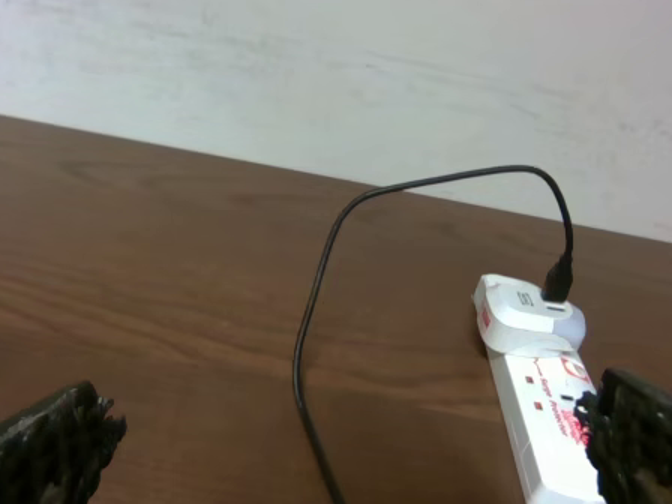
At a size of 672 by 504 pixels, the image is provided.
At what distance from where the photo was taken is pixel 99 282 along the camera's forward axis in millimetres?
382

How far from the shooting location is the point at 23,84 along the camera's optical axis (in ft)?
1.996

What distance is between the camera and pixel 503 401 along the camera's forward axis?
13.18 inches

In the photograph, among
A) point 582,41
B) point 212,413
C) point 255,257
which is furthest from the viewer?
point 582,41

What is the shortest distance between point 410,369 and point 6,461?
31.2 cm

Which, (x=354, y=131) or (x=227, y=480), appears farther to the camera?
(x=354, y=131)

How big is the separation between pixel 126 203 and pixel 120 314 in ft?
0.574

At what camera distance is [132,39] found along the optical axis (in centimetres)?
56.9

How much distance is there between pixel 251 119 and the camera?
1.978 ft

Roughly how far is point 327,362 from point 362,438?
65 millimetres

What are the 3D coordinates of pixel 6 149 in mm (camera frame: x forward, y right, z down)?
(549, -375, -117)

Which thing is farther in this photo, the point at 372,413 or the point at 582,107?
the point at 582,107

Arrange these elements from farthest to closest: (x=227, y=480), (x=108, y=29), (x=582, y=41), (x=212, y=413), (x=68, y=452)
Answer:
(x=108, y=29), (x=582, y=41), (x=212, y=413), (x=227, y=480), (x=68, y=452)

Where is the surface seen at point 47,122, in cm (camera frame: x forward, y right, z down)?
(63.0, -37.7, -17.0)

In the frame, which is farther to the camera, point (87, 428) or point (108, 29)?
point (108, 29)

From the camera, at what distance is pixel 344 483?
0.272 meters

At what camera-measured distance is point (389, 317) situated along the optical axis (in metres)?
0.404

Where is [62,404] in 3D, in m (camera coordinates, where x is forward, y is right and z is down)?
(0.080, -0.045, 0.025)

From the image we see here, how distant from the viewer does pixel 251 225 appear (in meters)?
0.495

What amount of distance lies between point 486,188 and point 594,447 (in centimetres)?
55.9

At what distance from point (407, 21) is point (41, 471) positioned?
0.555m

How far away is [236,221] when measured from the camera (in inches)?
19.53

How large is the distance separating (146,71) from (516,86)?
0.440 m
